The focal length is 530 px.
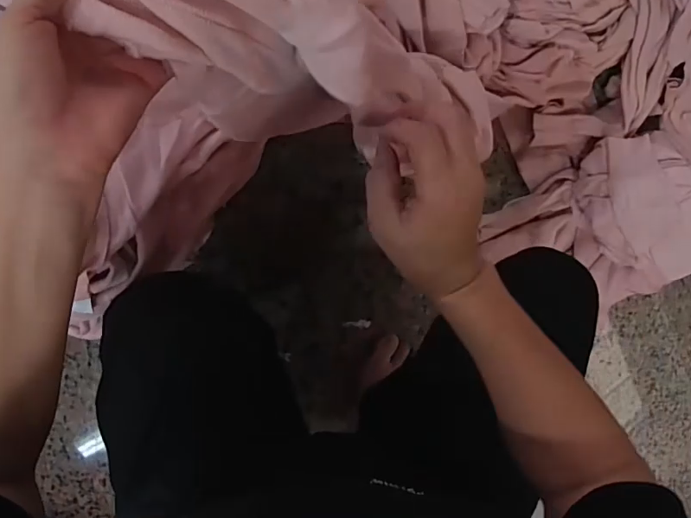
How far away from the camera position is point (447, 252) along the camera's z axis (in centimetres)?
33.0

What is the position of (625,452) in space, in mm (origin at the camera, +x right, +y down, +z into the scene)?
(196, 142, 321)

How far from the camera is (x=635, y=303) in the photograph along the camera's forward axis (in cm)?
79.8

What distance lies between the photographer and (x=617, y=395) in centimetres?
82.8

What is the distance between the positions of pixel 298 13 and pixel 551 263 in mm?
352

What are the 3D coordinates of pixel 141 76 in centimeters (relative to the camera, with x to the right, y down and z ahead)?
(-9.7, -8.5, 22.9)

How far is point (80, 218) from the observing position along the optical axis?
220 millimetres

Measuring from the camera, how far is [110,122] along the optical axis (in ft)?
0.701

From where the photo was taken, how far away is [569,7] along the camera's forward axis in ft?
1.891

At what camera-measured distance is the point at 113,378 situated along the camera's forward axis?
43.0cm

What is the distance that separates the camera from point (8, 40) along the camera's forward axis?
0.178 metres

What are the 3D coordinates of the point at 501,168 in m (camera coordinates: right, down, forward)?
(0.227, -0.127, 0.739)

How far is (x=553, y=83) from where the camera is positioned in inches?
25.07
